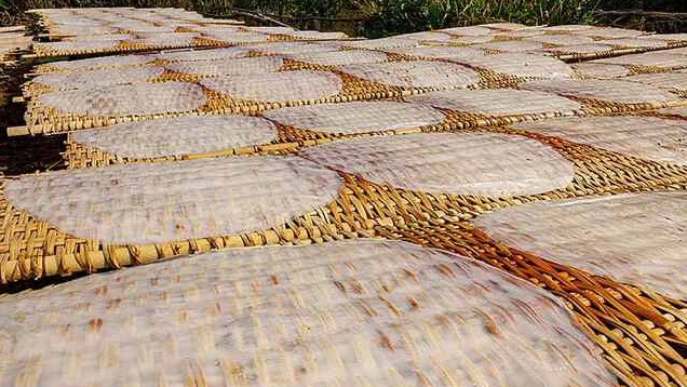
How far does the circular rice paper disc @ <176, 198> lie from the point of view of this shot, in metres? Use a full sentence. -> Seen from the camera, the circular rice paper disc @ <176, 198> lies at a depth of 0.861 m.
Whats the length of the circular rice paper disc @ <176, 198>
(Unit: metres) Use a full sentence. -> In real life, the circular rice paper disc @ <176, 198> is about 0.440 m long.
